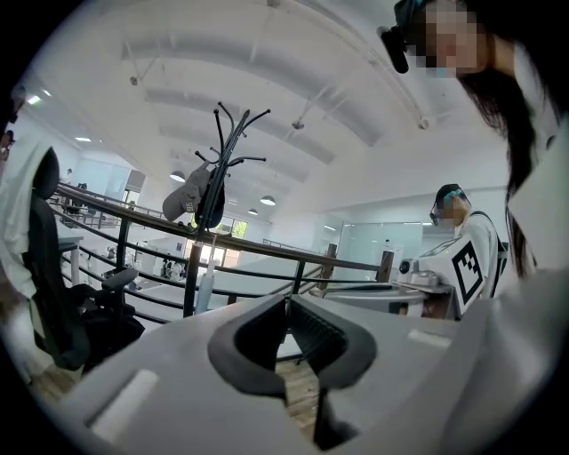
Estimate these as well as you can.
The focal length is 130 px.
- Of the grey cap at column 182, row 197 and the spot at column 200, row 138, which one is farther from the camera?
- The spot at column 200, row 138.
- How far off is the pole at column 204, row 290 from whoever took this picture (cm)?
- 53.5 cm.
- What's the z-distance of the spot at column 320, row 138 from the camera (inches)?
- 113.7 in.
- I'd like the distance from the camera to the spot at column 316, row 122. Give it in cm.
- 245.0 cm.
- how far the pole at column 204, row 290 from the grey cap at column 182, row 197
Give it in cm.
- 41.9 cm.
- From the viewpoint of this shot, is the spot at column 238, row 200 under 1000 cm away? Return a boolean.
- True
